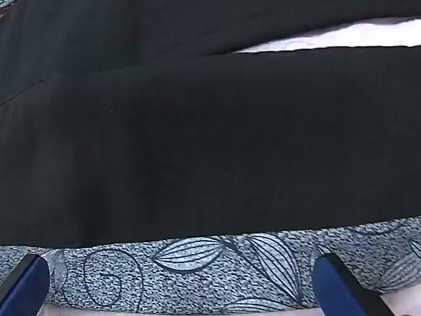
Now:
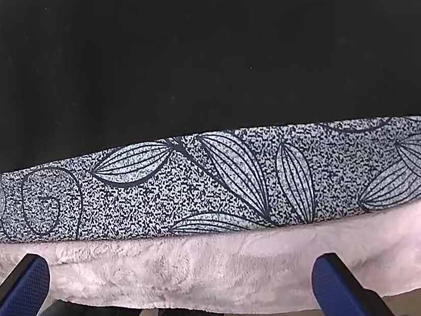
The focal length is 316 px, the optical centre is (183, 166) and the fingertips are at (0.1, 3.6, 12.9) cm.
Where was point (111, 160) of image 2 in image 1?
[170, 250]
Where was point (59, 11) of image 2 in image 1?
[121, 112]
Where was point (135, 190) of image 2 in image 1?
[191, 277]
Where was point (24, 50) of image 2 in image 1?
[86, 141]
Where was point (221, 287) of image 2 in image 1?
out of view
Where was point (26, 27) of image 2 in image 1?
[87, 121]
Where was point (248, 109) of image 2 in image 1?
[286, 210]
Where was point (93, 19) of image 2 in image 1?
[155, 125]
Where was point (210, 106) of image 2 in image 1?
[253, 206]
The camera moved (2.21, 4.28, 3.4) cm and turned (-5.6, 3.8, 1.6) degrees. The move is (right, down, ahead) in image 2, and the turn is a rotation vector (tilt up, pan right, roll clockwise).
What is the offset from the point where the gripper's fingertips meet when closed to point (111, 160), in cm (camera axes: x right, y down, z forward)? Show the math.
In image 1: (170, 250)
Lens distortion: small
Corrected for the turn = (170, 250) rotated by (5.6, -3.8, -1.6) degrees = (151, 219)
Disparity in y = 219 - 160 = 59 px
Pixels from centre = 219 - 166 = 53 px
Depth = (focal length * move down - pixels from centre * move ahead) / disparity = (316 * 4.28 - 53 * 3.4) / 59 = (1352.48 - 180.2) / 59 = 1172.28 / 59 = 19.9 cm
Right of the camera = (x - centre x) * depth / focal length = (111 - 183) * 19.9 / 316 = -4.5 cm
Down from the camera = (y - centre y) * depth / focal length = (160 - 166) * 19.9 / 316 = -0.4 cm
From the fingertips = (right, down, depth) - fingertips = (-4.5, -0.4, 19.9) - (0.1, 3.6, 12.9) = (-4.6, -4.0, 7.0) cm
If I closed now, would that point be between the fingertips? no
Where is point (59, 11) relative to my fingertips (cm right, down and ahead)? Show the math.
In image 1: (121, 112)
Lens distortion: too large to triangulate
Depth ≈ 18.0 cm
Right of the camera ≈ -8.3 cm
Down from the camera ≈ -10.3 cm
From the fingertips = (right, down, depth) - fingertips = (-8.3, -10.3, 18.0) - (0.1, 3.6, 12.9) = (-8.4, -13.9, 5.1) cm
If I closed now, would that point be between the fingertips? no
